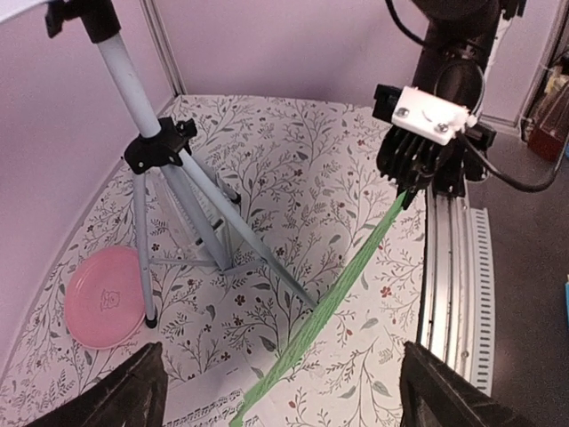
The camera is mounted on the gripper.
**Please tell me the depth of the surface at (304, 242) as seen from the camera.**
51.0 cm.

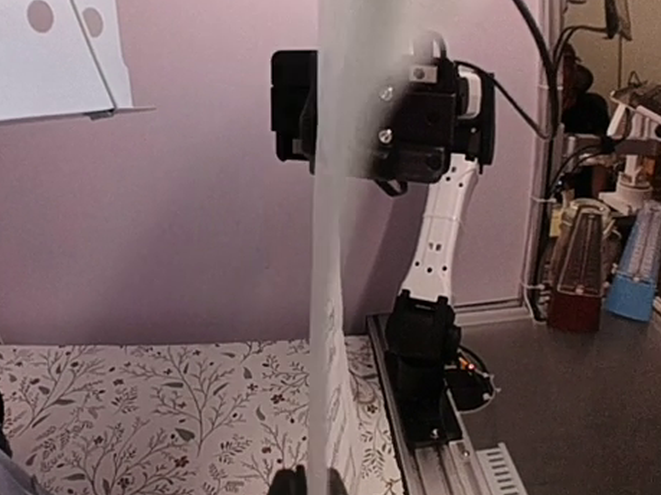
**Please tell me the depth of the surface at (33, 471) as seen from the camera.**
49.7 cm.

